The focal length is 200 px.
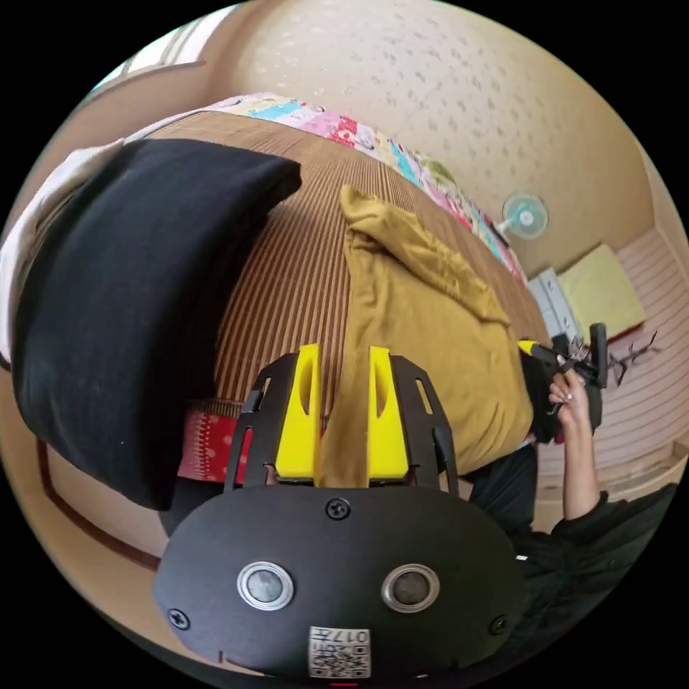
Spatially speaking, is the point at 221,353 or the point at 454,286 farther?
the point at 454,286

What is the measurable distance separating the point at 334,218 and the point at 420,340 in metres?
0.344

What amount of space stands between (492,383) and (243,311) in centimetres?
63.8

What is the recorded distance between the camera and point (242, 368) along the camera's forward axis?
240mm

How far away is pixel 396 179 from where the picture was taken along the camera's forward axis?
2.484 ft

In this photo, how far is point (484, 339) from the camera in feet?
1.820

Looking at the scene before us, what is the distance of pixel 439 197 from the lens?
1091 mm

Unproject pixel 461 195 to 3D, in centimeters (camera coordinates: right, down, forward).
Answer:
(117.0, -161.1, 150.6)

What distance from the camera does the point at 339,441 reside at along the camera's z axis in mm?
270

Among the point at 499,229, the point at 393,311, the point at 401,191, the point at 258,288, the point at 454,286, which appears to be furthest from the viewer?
the point at 499,229

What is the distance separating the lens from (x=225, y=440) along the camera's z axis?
210 millimetres

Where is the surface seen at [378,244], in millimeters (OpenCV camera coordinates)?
(69, -245, 418)

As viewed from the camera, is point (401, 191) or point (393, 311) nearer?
point (393, 311)

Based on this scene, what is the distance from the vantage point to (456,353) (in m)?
0.436

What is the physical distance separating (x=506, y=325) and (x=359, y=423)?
28.21 inches

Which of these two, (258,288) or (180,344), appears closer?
(180,344)

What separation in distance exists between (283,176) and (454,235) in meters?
0.932

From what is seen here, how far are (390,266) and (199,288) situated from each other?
374 mm

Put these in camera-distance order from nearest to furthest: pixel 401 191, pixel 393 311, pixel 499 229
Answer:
pixel 393 311 → pixel 401 191 → pixel 499 229

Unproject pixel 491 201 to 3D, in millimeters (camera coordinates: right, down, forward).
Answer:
(1659, -1748, 1584)

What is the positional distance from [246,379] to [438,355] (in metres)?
0.356

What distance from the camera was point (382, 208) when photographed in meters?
0.408

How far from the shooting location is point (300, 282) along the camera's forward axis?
0.317 m
